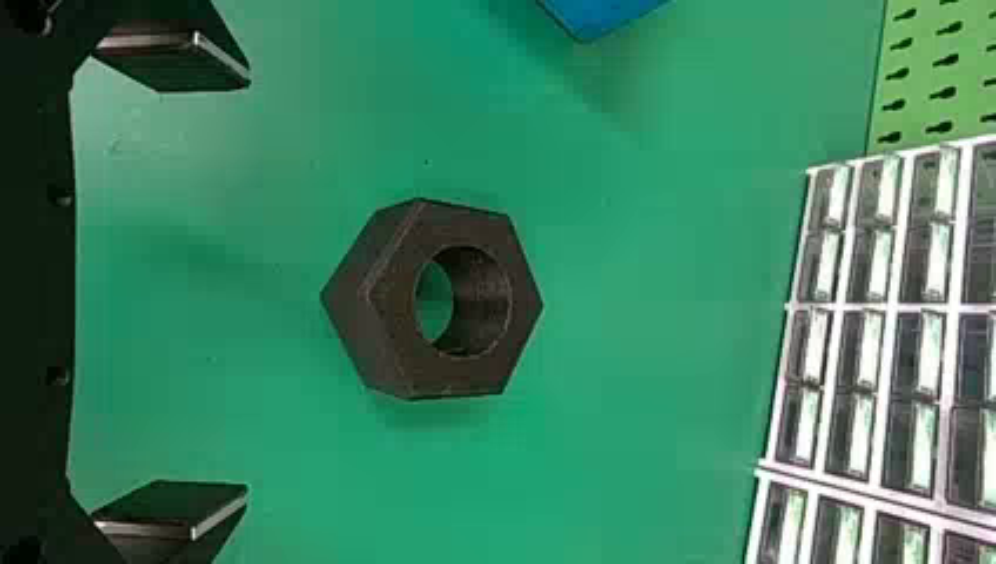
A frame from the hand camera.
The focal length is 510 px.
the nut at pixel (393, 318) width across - 10.1 centimeters
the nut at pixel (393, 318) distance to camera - 20.2 centimeters
